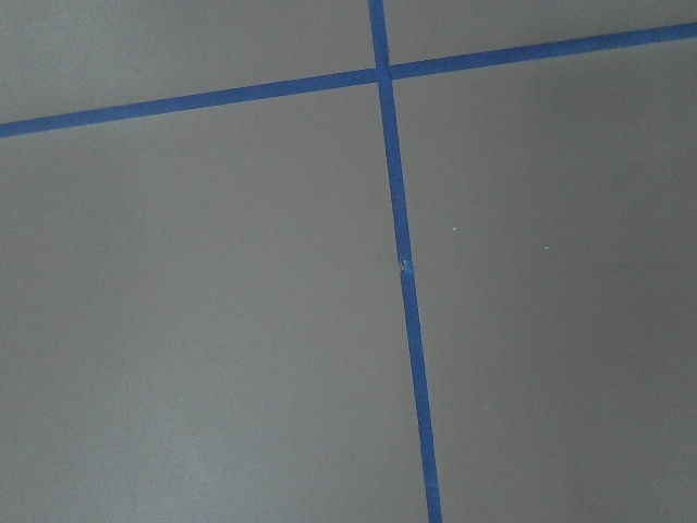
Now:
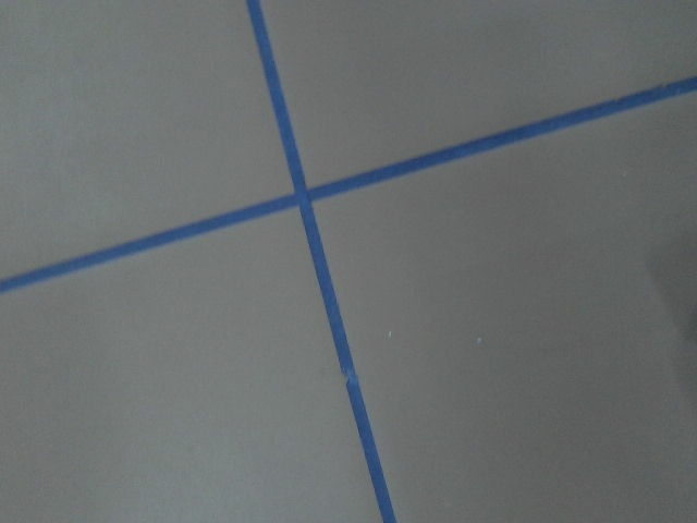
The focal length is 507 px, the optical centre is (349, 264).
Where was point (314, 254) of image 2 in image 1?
[387, 135]
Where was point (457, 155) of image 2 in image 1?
[554, 49]
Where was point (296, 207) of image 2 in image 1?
[375, 83]
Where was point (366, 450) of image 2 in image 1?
[411, 342]
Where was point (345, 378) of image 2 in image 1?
[400, 267]
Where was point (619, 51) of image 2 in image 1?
out of view
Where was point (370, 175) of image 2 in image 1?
[459, 59]
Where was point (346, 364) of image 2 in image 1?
[404, 253]
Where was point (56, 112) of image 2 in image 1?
out of view
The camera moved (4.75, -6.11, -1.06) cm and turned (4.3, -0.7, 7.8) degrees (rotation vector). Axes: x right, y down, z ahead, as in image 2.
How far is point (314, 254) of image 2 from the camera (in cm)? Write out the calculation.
Match in image 1: (387, 135)
Lens distortion: small
Corrected for the turn = (387, 135) rotated by (-4.3, 0.7, -7.8) degrees = (378, 170)
Disparity in y = 170 − 254 = -84 px
Pixels from centre = 170 − 264 = -94 px
Depth = (focal length × move down − pixels from centre × move ahead) / disparity = (507 × (-6.11) − (-94) × (-1.06)) / (-84) = (-3097.77 − 99.64) / (-84) = -3197.41 / (-84) = 38.1 cm
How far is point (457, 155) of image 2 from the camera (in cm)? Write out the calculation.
Match in image 1: (554, 49)
Lens distortion: small
Corrected for the turn = (554, 49) rotated by (-4.3, 0.7, -7.8) degrees = (527, 66)
Disparity in y = 66 − 155 = -89 px
Pixels from centre = 66 − 264 = -198 px
Depth = (focal length × move down − pixels from centre × move ahead) / disparity = (507 × (-6.11) − (-198) × (-1.06)) / (-89) = (-3097.77 − 209.88) / (-89) = -3307.65 / (-89) = 37.2 cm
